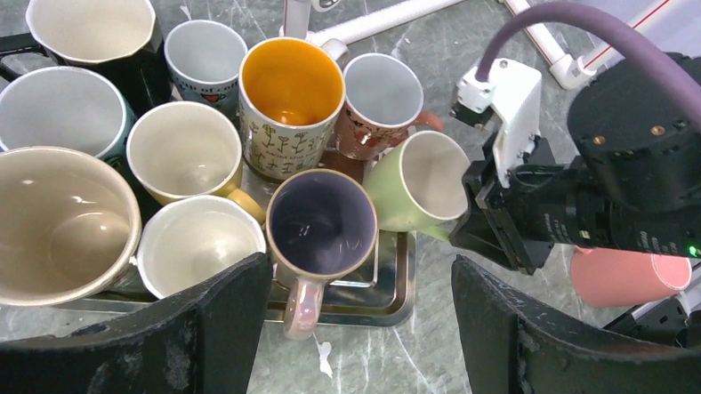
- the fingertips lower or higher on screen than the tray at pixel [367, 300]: higher
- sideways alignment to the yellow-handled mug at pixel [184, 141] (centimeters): left by 15.5
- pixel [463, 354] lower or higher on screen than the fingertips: lower
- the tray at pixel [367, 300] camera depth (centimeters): 40.5
